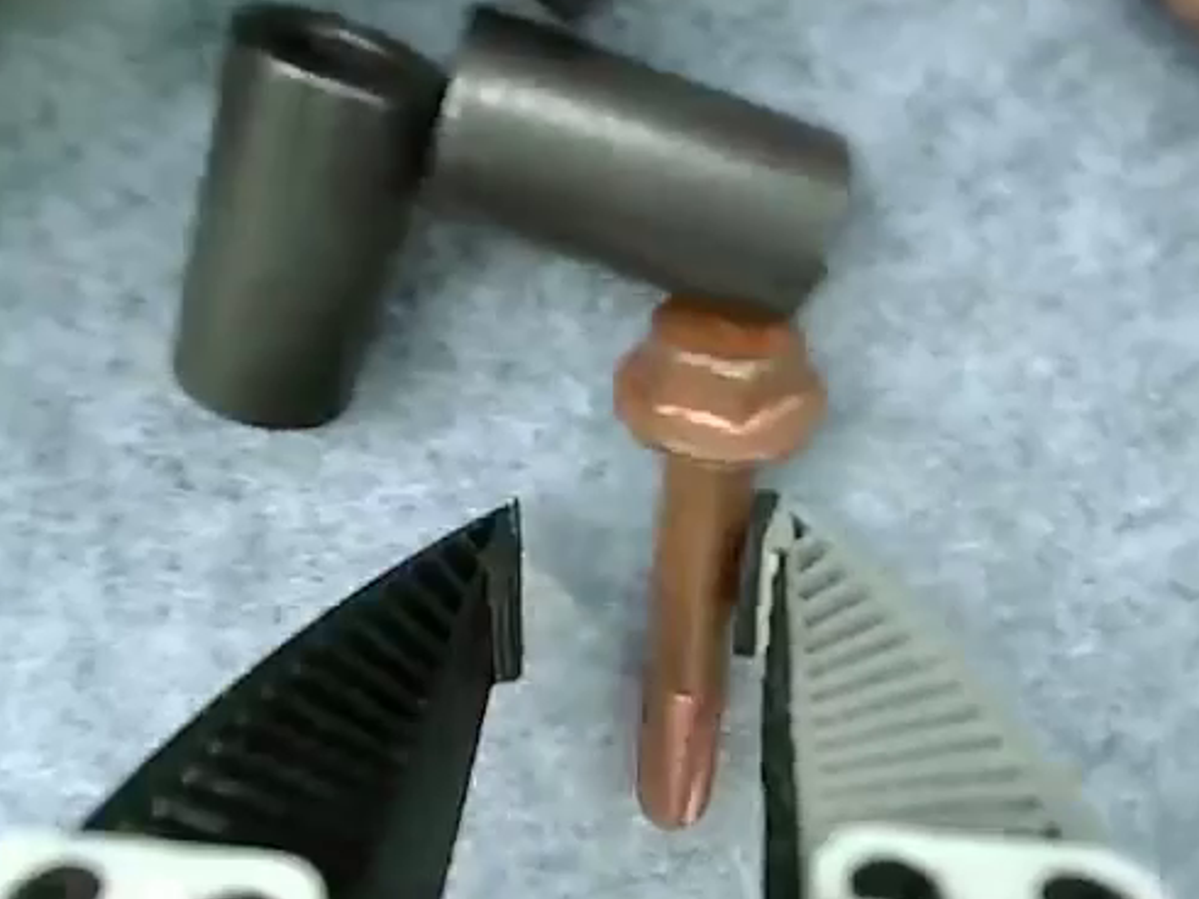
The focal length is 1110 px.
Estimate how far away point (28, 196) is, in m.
0.098
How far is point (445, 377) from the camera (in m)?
0.109
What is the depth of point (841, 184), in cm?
8.5
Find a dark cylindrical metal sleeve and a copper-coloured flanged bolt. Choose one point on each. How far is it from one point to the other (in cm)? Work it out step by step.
Dark cylindrical metal sleeve: pixel (626, 164), depth ≈ 8.4 cm
Copper-coloured flanged bolt: pixel (724, 389), depth ≈ 9.6 cm
Offset in the image plane ≈ 2.0 cm
Depth offset = 9.6 - 8.4 = 1.2 cm
Straight-line distance = √(offset in the image plane² + depth offset²) = √(2.0² + 1.2²) = 2.3 cm
